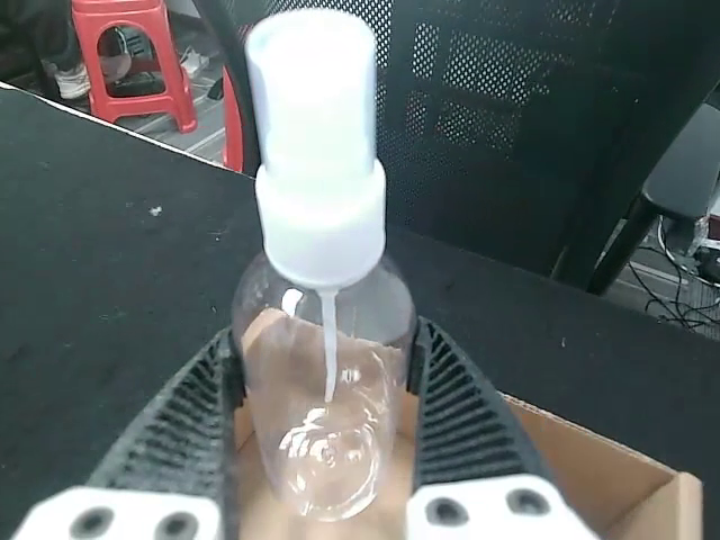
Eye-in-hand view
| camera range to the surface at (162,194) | 328 millimeters |
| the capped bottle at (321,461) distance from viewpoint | 130 millimeters |
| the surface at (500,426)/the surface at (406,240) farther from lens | the surface at (406,240) |
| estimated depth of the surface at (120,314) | 258 millimeters |
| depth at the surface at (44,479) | 200 millimeters |
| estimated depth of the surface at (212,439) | 92 millimeters |
